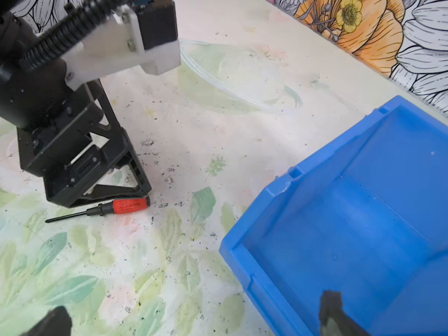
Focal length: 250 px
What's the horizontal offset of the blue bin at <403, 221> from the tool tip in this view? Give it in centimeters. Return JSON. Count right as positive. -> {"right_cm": 26.3}
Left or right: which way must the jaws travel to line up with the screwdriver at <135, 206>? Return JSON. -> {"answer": "left"}
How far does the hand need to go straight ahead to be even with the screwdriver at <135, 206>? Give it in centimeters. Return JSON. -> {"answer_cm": 19.2}
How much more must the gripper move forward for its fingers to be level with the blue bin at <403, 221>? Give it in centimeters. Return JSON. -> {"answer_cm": 19.1}
